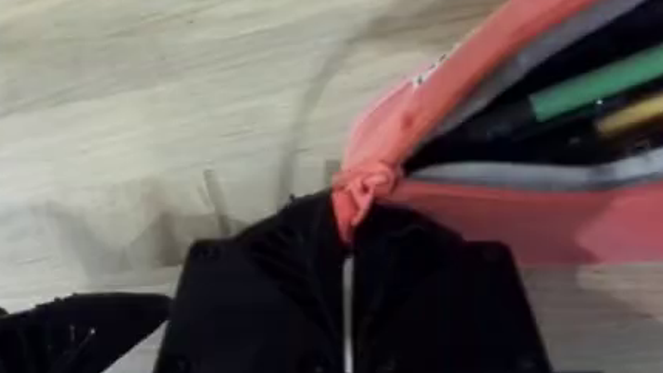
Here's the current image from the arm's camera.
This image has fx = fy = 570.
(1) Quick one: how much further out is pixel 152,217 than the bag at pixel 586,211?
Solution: Approx. 11.1 cm
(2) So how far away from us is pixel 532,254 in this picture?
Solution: Approx. 20.5 cm
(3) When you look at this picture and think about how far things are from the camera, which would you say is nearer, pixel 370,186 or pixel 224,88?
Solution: Pixel 370,186
